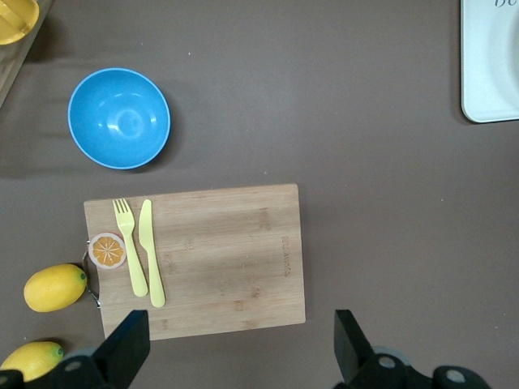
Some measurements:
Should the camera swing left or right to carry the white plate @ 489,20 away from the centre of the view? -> left
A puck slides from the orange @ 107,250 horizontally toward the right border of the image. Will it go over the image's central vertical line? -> yes
